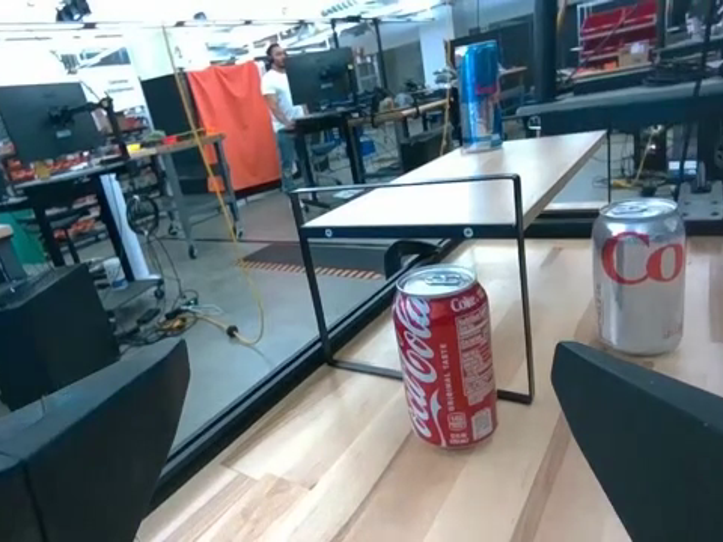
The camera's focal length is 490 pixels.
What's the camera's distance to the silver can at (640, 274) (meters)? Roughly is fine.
That's 0.39 m.

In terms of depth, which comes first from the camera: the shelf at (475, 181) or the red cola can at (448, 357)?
The nearer one is the red cola can.

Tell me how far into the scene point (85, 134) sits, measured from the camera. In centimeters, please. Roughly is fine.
Close to 295 cm.

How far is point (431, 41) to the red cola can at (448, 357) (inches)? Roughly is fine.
It comes to 180 in.

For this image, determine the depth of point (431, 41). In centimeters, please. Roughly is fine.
436 cm, roughly.

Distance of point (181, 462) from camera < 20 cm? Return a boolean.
False

